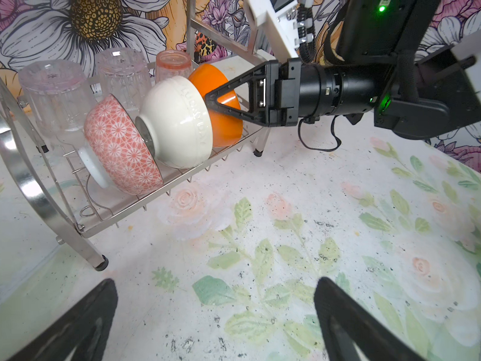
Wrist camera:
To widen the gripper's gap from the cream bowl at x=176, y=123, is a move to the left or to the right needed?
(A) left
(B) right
B
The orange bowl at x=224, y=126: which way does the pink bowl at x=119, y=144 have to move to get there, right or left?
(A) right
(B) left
A
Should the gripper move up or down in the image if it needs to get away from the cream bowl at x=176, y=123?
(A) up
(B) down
B
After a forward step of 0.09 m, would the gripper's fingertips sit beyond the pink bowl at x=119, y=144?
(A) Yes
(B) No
B
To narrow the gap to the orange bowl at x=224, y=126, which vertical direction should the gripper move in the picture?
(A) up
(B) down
A
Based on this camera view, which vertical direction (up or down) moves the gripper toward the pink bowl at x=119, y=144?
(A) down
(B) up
B
